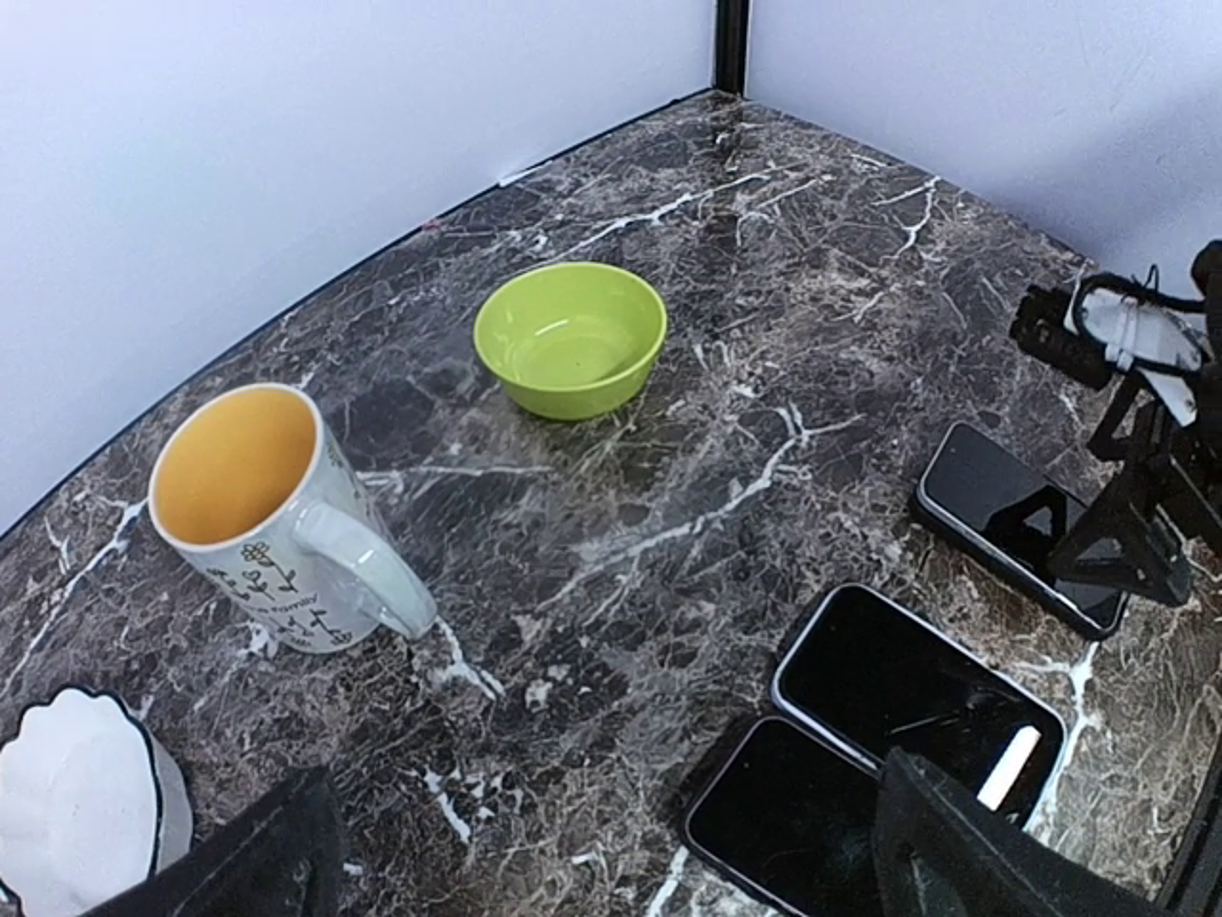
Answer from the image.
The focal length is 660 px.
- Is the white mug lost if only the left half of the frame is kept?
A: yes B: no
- B
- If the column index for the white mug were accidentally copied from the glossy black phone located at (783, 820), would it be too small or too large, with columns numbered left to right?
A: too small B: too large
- B
